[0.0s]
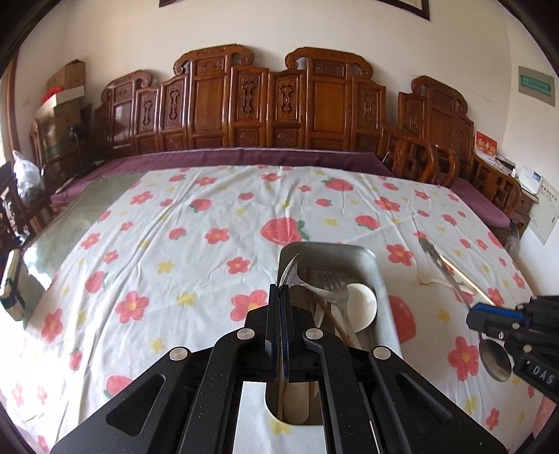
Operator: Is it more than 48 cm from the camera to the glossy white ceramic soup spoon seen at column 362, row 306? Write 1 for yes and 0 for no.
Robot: 0
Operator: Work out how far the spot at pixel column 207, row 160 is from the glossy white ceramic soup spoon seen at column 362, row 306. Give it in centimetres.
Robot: It comes to 98.7 cm.
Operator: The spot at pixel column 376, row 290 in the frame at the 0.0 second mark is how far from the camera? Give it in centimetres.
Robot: The spot at pixel column 376, row 290 in the frame at the 0.0 second mark sits about 23.1 cm away.
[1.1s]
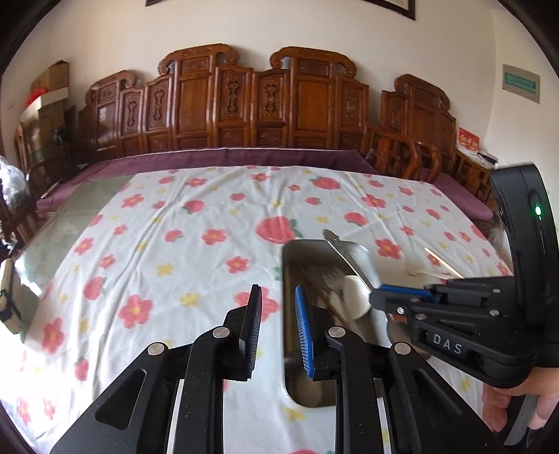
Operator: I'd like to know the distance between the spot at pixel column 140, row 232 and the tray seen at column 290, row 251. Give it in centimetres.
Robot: Around 29.9 cm.
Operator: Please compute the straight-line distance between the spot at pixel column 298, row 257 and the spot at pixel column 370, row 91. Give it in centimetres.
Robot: roughly 132.5 cm
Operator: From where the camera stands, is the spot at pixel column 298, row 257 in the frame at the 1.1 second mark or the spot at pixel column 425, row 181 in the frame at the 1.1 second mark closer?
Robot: Closer: the spot at pixel column 298, row 257 in the frame at the 1.1 second mark
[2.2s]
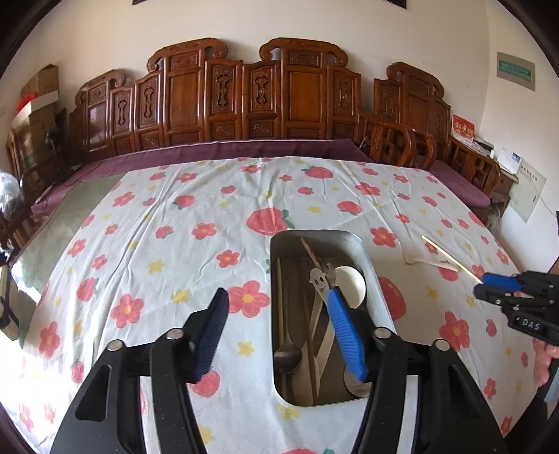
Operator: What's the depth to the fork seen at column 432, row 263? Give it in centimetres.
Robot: Roughly 30.7 cm from the viewpoint.
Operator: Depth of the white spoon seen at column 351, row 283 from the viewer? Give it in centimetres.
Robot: 25.0 cm.
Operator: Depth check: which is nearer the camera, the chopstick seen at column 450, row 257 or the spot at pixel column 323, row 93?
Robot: The chopstick seen at column 450, row 257 is nearer.
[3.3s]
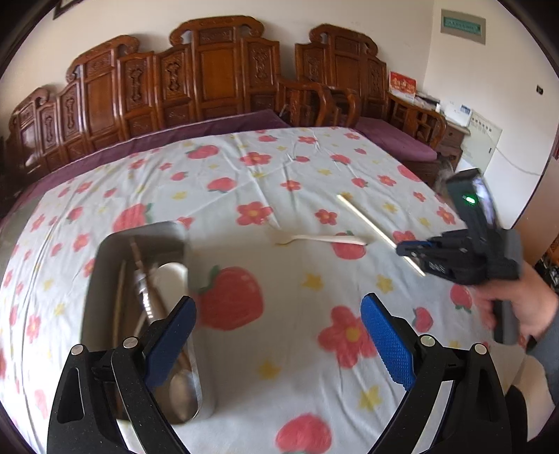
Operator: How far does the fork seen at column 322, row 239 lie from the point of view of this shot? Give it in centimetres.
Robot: Depth: 28.5 cm.
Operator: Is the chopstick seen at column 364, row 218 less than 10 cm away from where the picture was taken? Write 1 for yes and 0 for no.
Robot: 0
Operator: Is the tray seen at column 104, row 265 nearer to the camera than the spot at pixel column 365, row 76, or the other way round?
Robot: The tray seen at column 104, row 265 is the nearer one.
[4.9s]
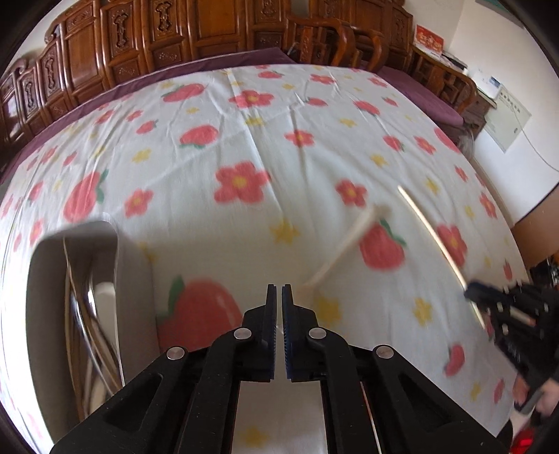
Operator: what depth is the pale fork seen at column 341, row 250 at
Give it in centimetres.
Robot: 17.4 cm or so.
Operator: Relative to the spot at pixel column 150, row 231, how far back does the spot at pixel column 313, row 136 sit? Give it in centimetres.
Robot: Looks like 7.8 cm.
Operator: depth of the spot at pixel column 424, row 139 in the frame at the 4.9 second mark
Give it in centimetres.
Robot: 28.8 cm or so.
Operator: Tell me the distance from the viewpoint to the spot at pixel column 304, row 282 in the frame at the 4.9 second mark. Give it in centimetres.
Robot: Approximately 15.8 cm.
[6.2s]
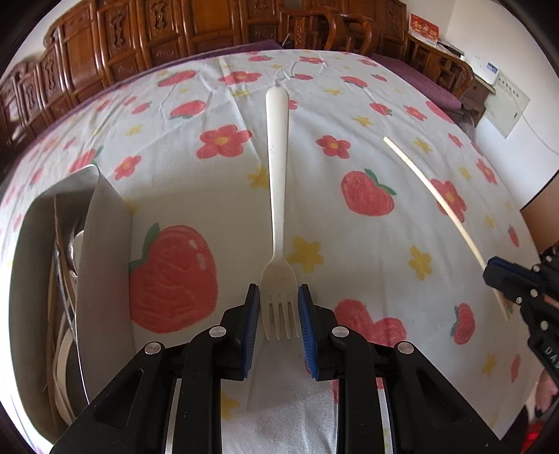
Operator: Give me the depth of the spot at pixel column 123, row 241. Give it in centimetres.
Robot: Approximately 13.0 cm.
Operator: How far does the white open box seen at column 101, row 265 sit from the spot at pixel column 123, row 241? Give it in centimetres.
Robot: It comes to 3.8 cm.
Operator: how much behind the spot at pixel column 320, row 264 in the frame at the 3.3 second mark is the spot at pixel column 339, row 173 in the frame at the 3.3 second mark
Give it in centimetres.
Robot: It's 16.5 cm farther away.
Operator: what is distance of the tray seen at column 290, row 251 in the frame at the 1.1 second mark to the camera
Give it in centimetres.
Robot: I'd estimate 28.9 cm.
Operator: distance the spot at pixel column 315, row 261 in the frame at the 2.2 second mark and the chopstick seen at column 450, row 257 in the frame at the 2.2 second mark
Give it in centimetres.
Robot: That's roughly 29.2 cm.
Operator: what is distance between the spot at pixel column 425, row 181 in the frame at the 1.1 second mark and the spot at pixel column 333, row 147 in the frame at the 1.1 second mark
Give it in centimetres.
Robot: Looks like 59.8 cm.
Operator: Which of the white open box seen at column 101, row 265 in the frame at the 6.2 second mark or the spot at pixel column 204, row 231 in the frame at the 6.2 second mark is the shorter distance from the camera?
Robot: the white open box seen at column 101, row 265 in the frame at the 6.2 second mark
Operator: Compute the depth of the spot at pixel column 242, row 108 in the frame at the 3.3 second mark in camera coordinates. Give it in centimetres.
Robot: Around 106.0 cm.
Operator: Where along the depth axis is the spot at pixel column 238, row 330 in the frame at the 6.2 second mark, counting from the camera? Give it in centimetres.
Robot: The depth is 7.8 cm.
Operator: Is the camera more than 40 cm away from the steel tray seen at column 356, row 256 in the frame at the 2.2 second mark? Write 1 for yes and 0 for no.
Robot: 0
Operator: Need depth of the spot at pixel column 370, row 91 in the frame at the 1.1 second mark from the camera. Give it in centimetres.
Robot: About 108.8 cm.
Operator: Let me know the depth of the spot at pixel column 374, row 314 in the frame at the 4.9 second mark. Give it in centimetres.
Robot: I'd estimate 14.8 cm.
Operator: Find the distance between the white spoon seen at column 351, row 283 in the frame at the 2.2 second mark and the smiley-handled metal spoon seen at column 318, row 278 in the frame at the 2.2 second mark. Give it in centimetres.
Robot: It comes to 4.4 cm.
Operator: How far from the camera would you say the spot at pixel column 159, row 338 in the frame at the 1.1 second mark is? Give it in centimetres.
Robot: The spot at pixel column 159, row 338 in the frame at the 1.1 second mark sits about 20.8 cm away.
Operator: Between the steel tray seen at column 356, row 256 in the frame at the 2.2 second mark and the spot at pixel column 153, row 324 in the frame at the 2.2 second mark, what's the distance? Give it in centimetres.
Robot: Looks like 28.1 cm.
